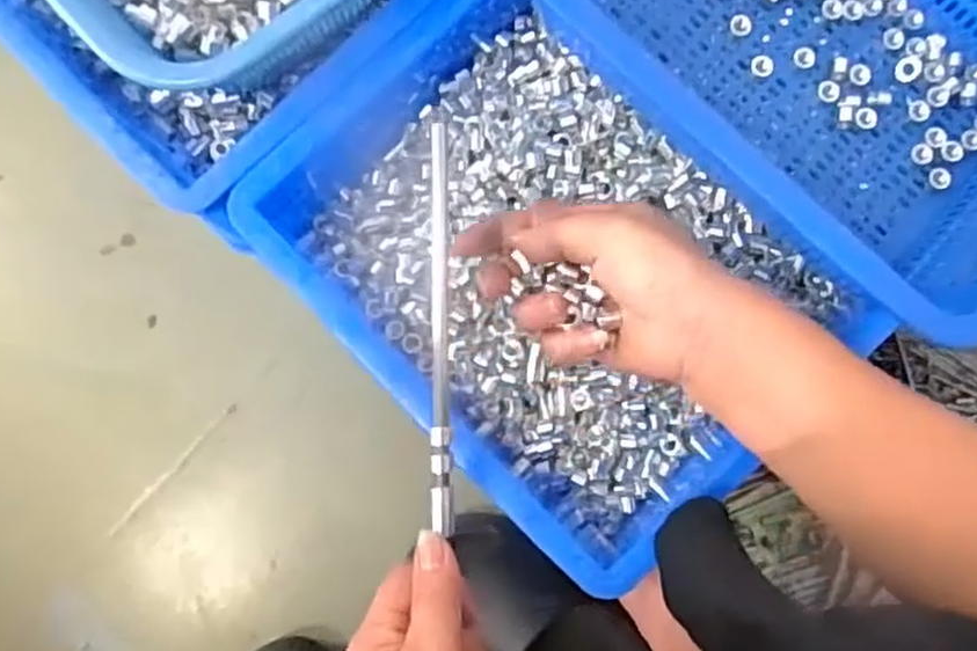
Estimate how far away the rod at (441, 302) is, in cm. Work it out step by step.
Endpoints: (441, 118), (441, 537)
Physical size ≈ 19.9 cm
Size in the image = 537 - 118 = 419 px
Focal length ≈ 810 px
Distance = focal length · physical size / size in the image = 810 · 19.9 / 419 = 38.5 cm
